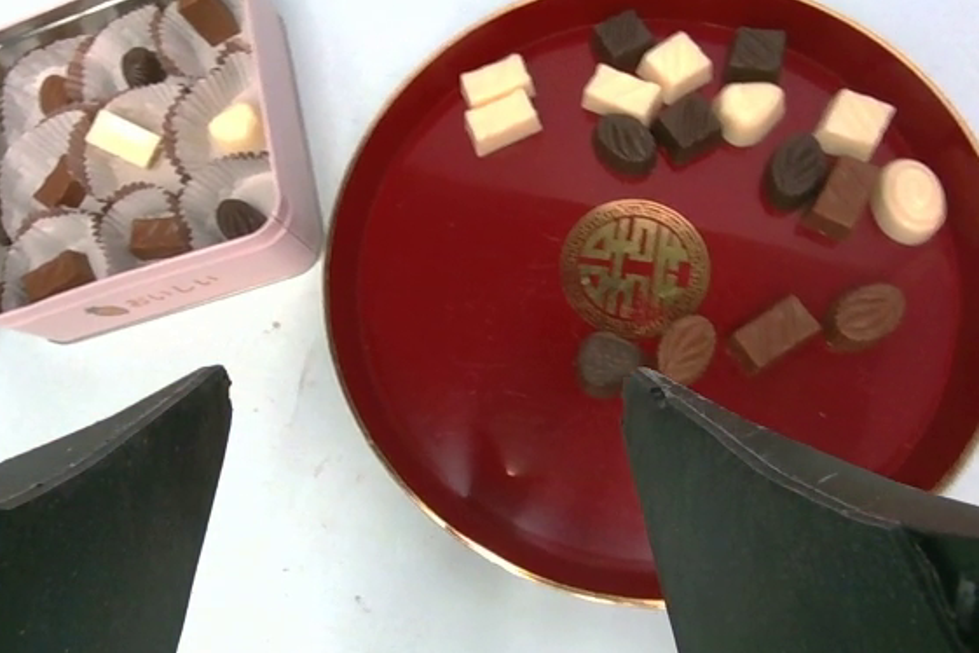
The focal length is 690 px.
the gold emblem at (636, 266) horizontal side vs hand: right
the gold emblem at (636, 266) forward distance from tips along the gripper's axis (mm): 141
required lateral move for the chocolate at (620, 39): right
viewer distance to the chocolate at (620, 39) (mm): 345
